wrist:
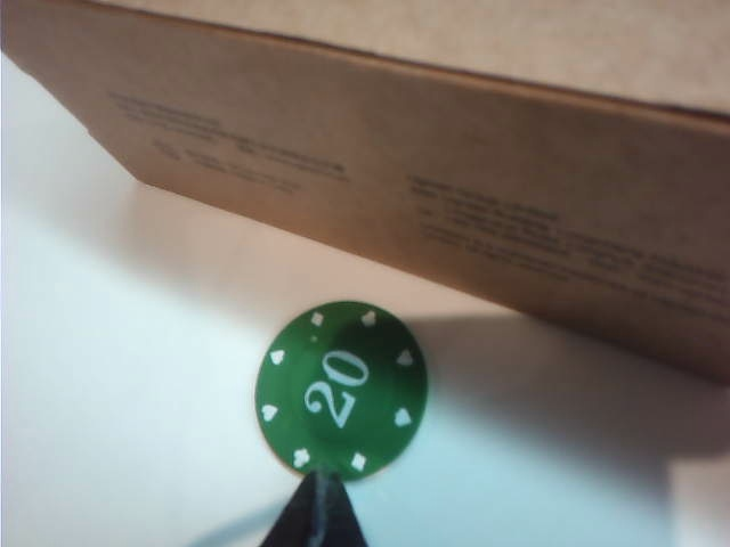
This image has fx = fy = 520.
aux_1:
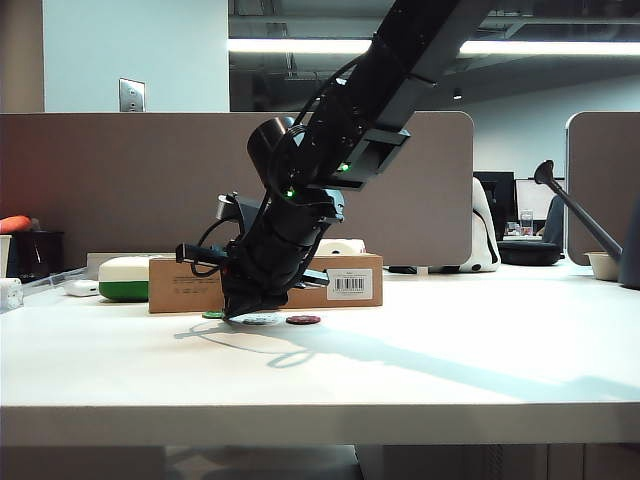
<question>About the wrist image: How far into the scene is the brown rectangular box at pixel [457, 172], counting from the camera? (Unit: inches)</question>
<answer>2.9</answer>
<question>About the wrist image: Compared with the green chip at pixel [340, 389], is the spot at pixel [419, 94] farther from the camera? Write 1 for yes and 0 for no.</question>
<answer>0</answer>
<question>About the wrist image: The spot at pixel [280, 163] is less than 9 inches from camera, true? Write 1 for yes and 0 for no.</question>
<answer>1</answer>
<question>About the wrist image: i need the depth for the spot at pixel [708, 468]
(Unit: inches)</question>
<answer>3.7</answer>
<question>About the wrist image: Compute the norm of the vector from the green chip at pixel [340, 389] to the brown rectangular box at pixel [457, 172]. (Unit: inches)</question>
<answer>2.3</answer>
